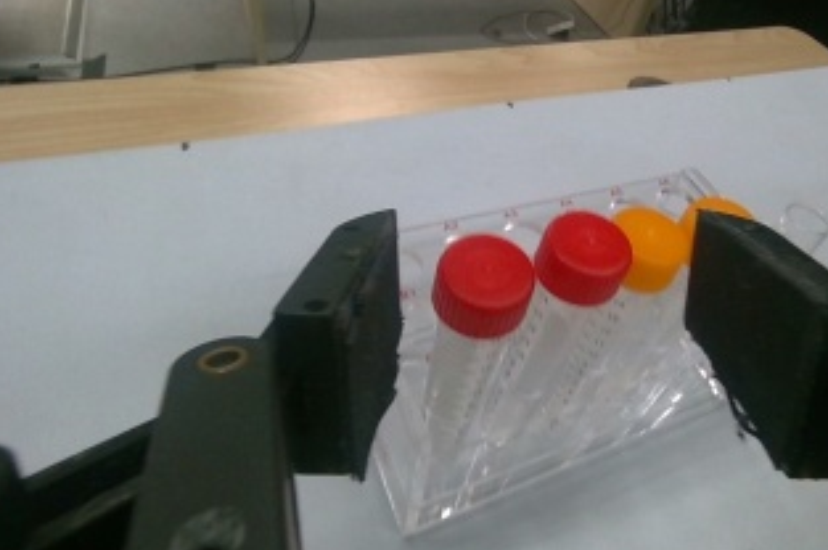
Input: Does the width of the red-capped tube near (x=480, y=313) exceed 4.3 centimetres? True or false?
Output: False
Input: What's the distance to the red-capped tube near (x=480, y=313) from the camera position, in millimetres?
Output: 115 millimetres
